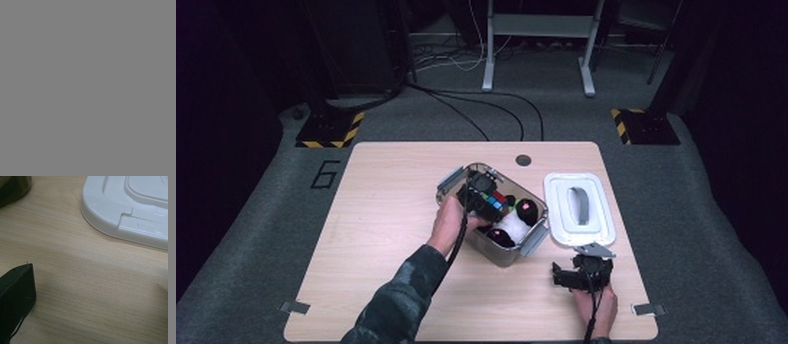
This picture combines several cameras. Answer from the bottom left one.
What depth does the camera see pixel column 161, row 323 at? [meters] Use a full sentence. Relative to the camera, pixel column 161, row 323 sits at a depth of 0.090 meters.
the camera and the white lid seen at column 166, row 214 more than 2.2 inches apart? yes
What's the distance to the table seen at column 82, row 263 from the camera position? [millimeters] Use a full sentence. The table seen at column 82, row 263 appears at a camera distance of 110 millimeters.
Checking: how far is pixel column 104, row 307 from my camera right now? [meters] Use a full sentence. The camera sees pixel column 104, row 307 at a depth of 0.096 meters.
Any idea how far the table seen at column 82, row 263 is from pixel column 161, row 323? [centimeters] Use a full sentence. distance from the table seen at column 82, row 263 to pixel column 161, row 323 is roughly 6.4 centimeters
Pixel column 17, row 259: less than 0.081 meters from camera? no
